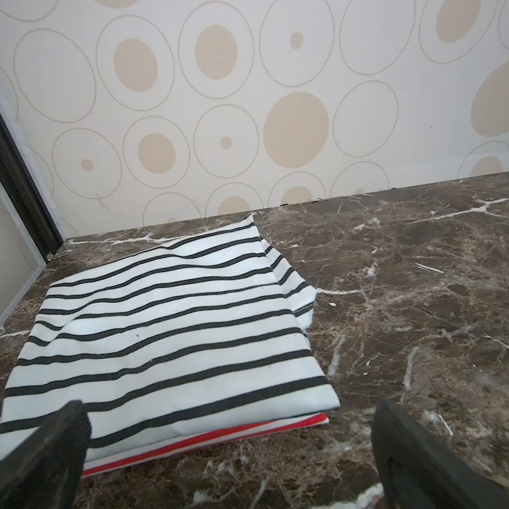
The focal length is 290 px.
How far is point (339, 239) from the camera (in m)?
0.368
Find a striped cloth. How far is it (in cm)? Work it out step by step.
Location: (169, 338)
Opposite edges: (8, 380), (311, 313)
Apparent size = √((311 - 8)² + (380 - 313)²) = 310 px
Physical size ≈ 21.3 cm
Depth = focal length · physical size / apparent size = 290 · 21.3 / 310 = 19.9 cm
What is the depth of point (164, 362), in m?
0.193
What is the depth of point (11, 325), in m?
0.317
